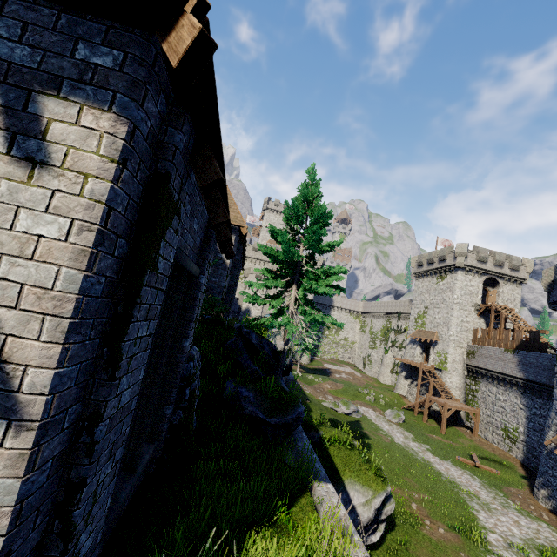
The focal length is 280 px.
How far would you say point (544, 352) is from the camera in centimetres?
2534

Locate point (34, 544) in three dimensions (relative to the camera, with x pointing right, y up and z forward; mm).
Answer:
(-1965, -2141, 2242)

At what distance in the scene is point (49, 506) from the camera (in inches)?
92.2

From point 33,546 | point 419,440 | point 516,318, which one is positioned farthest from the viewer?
point 516,318

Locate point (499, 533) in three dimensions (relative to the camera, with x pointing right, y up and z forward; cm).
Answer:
(1192, -1374, 1498)

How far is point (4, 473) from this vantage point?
1.92 meters

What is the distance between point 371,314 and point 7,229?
68851 mm

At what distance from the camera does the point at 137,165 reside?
257 centimetres

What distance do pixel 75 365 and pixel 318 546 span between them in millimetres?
5388

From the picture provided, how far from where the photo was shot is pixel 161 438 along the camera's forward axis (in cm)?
608

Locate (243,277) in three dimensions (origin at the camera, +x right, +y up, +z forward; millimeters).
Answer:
(-7649, 283, 60438)

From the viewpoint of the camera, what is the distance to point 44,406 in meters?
2.03

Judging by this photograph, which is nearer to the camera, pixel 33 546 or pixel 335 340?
pixel 33 546

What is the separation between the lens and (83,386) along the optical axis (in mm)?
2463

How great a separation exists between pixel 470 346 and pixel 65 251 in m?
43.9

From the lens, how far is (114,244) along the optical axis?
96.8 inches

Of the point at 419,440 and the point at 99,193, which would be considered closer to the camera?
the point at 99,193

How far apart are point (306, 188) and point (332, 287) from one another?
4769 millimetres

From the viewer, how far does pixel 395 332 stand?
178ft

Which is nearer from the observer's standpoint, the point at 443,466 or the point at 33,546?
the point at 33,546

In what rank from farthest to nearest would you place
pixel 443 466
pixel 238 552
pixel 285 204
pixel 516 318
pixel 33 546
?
1. pixel 516 318
2. pixel 443 466
3. pixel 285 204
4. pixel 238 552
5. pixel 33 546

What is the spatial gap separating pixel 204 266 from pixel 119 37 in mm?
4606

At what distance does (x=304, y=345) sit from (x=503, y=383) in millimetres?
24546
